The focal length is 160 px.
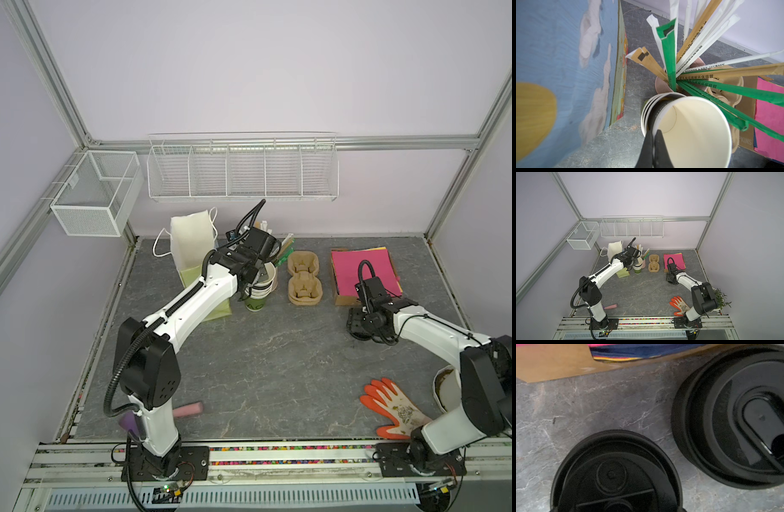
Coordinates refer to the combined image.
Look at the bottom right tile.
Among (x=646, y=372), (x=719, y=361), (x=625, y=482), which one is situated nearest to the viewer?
(x=625, y=482)

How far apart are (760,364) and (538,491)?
0.182 meters

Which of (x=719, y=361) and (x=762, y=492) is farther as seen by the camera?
(x=762, y=492)

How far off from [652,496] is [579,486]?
1.67 inches

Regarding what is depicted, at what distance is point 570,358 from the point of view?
3.54 inches

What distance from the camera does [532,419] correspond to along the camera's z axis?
4.66 inches

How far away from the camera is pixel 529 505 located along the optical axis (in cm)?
12.0

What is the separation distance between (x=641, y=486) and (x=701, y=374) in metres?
0.079

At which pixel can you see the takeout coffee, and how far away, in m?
(615, 487), 0.088 m

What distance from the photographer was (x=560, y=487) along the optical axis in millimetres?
91

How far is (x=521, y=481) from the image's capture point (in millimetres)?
118

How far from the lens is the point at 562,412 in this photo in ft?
0.406

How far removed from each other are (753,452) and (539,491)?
0.529ft

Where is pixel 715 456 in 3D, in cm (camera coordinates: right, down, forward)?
(3.7, 1.6, 10.5)

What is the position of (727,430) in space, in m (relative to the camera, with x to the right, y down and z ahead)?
(0.045, 0.001, 0.107)

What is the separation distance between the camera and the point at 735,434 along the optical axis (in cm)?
10.7

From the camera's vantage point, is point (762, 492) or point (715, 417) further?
point (762, 492)

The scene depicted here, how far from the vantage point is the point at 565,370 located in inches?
4.24
